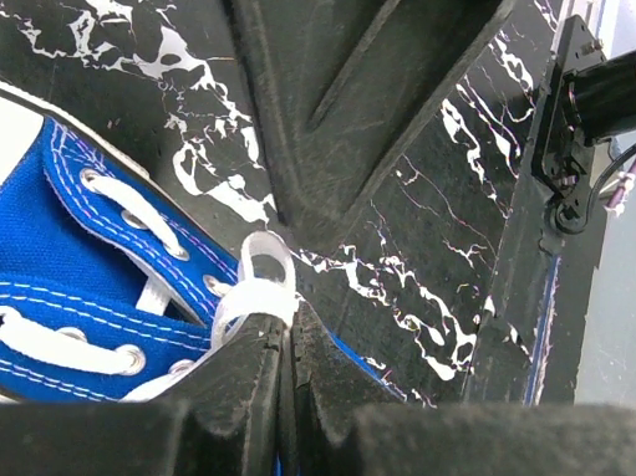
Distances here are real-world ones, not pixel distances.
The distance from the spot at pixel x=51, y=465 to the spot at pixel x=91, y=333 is 0.119 m.
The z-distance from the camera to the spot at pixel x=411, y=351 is 0.298 m.
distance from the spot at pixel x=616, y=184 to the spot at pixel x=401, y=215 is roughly 0.309 m
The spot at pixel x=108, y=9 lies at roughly 0.215 m from the camera.
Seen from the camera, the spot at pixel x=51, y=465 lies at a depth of 0.030 m.
